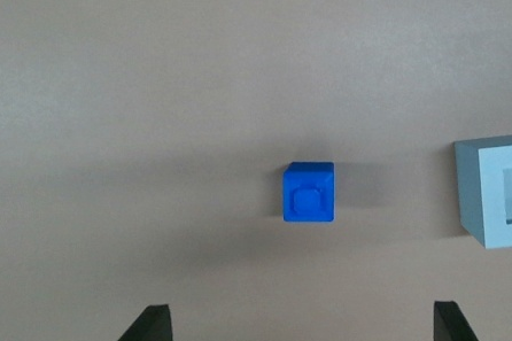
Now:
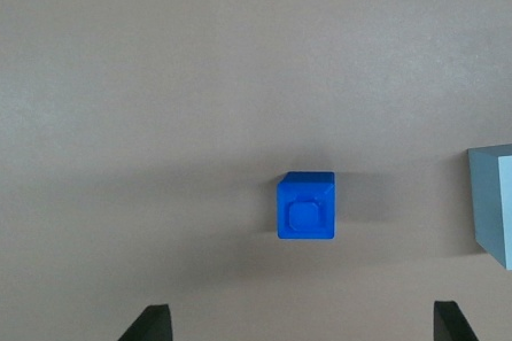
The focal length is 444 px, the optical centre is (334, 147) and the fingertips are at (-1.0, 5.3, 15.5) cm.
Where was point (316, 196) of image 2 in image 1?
[317, 183]
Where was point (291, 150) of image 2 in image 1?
[294, 142]
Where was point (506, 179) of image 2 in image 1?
[485, 169]
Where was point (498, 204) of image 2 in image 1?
[479, 191]
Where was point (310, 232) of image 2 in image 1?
[312, 215]
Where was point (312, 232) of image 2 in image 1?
[314, 215]
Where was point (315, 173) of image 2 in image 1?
[316, 164]
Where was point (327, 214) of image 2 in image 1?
[327, 199]
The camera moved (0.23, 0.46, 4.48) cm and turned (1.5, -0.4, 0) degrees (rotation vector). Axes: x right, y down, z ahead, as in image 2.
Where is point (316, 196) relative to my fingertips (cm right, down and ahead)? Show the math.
Match in image 1: (317, 183)
Lens distortion: small
Without the rotation = (317, 183) rotated by (-1.5, 0.4, 0) degrees = (320, 195)
Disparity in x = 320 − 316 = 4 px, too small to triangulate
Depth ≈ 34.7 cm
Right of the camera = (x − centre x) × depth ÷ focal length = (316 − 334) × 34.7 ÷ 444 = -1.4 cm
Down from the camera = (y − centre y) × depth ÷ focal length = (196 − 147) × 34.7 ÷ 444 = 3.8 cm
Offset = (right, down, depth) − fingertips = (-1.4, 3.8, 34.7) − (-1.0, 5.3, 15.5) = (-0.4, -1.5, 19.2) cm
Between the fingers? no
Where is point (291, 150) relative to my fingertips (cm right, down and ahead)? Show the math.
Match in image 1: (294, 142)
Lens distortion: small
Without the rotation = (294, 142) rotated by (-1.5, 0.4, 0) degrees = (297, 154)
Disparity in x = 297 − 291 = 6 px, too small to triangulate
Depth ≈ 41.8 cm
Right of the camera = (x − centre x) × depth ÷ focal length = (291 − 334) × 41.8 ÷ 444 = -4.0 cm
Down from the camera = (y − centre y) × depth ÷ focal length = (150 − 147) × 41.8 ÷ 444 = 0.3 cm
Offset = (right, down, depth) − fingertips = (-4.0, 0.3, 41.8) − (-1.0, 5.3, 15.5) = (-3.0, -5.0, 26.3) cm
Between the fingers? no
